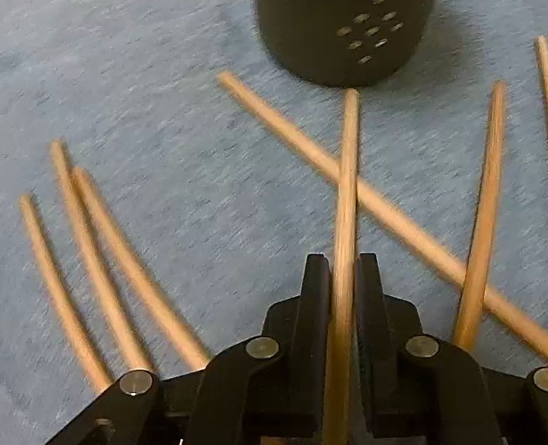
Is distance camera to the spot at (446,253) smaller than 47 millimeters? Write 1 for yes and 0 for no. 0
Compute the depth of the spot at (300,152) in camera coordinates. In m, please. 0.131 meters
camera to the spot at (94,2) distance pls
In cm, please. 16.3 centimeters
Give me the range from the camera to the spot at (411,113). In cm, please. 13.3 centimeters
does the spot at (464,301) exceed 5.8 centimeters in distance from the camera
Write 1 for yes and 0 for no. 1
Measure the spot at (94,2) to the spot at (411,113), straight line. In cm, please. 15.4 centimeters
